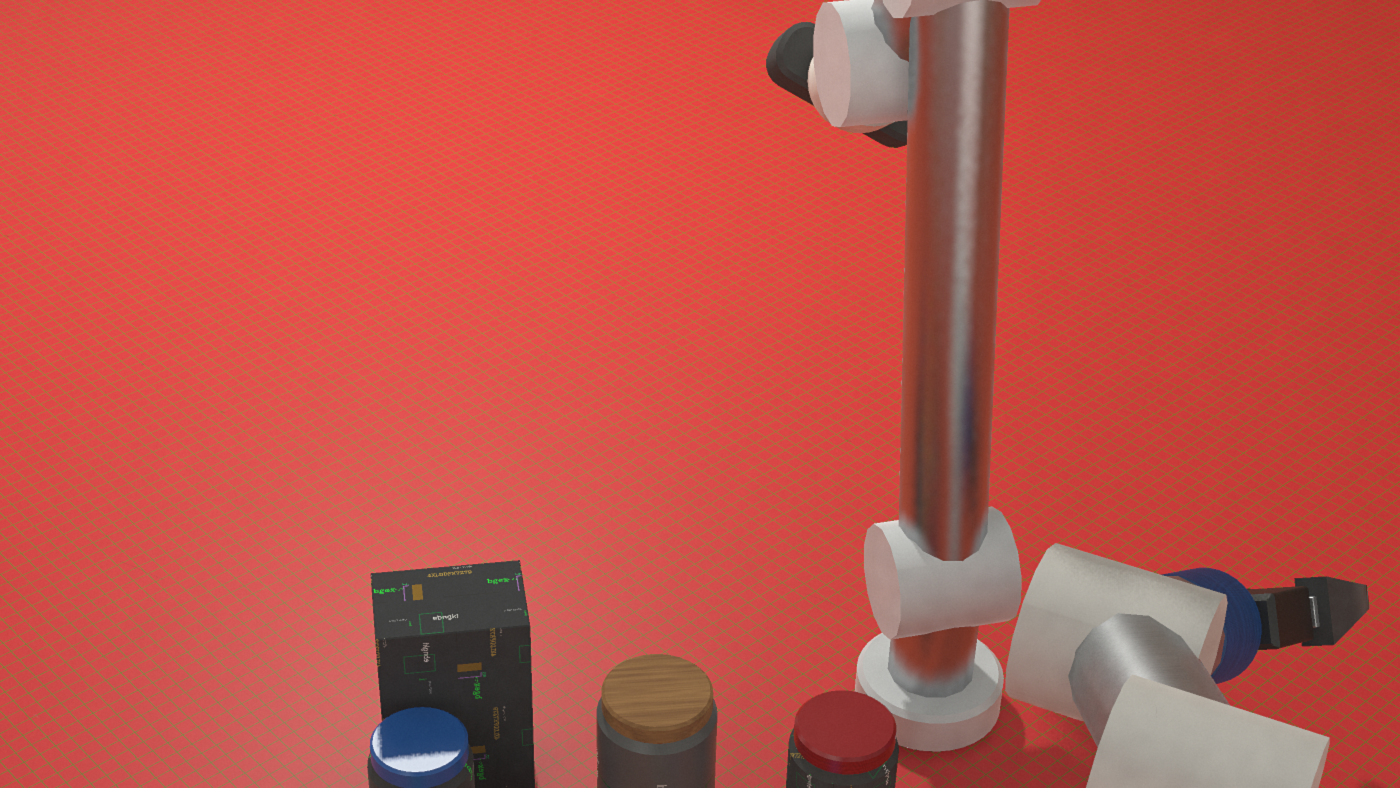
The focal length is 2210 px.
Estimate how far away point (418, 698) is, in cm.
145.6
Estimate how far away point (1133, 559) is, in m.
1.759
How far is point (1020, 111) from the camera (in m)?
2.372
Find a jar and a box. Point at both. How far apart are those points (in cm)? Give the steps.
Jar: at (656, 725), depth ≈ 141.0 cm
Box: at (462, 658), depth ≈ 144.2 cm
Offset across the image ≈ 13.3 cm
Depth offset = 144.2 − 141.0 = 3.2 cm
Straight-line distance = √(offset across the image² + depth offset²) = √(13.3² + 3.2²) = 13.7 cm
